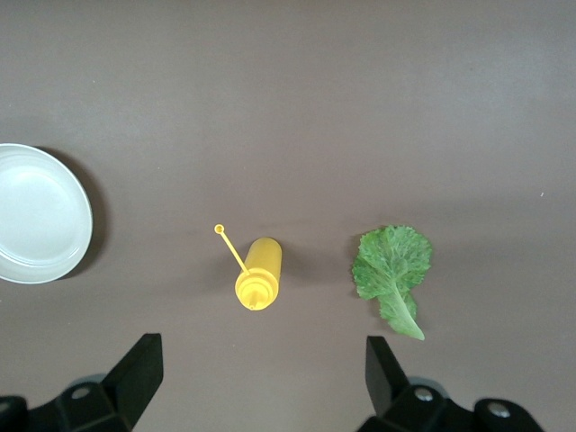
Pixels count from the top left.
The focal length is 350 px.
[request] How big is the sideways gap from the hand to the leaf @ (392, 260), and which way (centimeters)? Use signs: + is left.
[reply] -16.0
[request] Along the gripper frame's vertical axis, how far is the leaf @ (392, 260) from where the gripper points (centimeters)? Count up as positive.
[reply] -4.0
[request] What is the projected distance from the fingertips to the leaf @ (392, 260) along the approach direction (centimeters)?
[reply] 32.8
